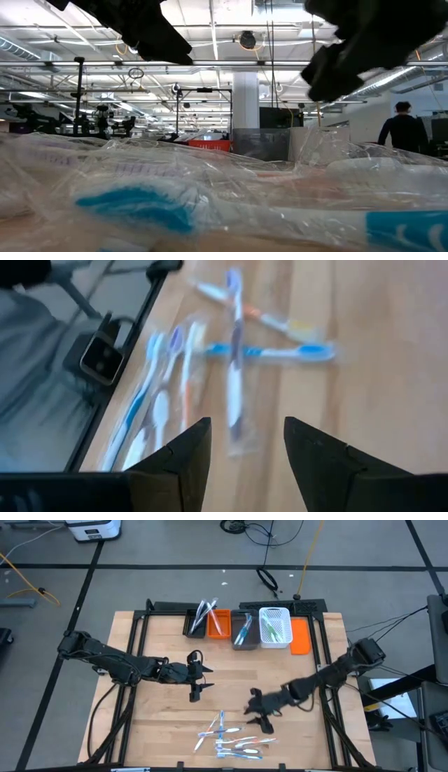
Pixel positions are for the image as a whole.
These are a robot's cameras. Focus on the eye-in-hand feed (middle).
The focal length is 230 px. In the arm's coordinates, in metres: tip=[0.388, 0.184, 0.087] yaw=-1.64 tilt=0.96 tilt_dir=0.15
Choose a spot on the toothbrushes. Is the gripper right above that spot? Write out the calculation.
Toothbrushes: at (234, 351)
Spot straight below the gripper: (270, 464)
Gap right in the image ≈ -0.024 m
Gap up in the image ≈ 0.114 m
Image right, in the arm's axes = (cos(yaw), sin(yaw)) = (cos(-1.64), sin(-1.64)) = (-0.069, -0.998)
Image up, in the arm's axes = (-sin(yaw), cos(yaw)) = (0.998, -0.069)
Move = gap right × image right + gap up × image up = -0.024 × (-0.069, -0.998) + 0.114 × (0.998, -0.069) = (0.115, 0.016) m
Goal = tip + move = (0.388, 0.184) + (0.115, 0.016) = (0.503, 0.200) m
Distance to move = √(0.115² + 0.016²) = 0.116 m
Lined up (within 0.02 m)? 0.116 ≥ 0.02, so no
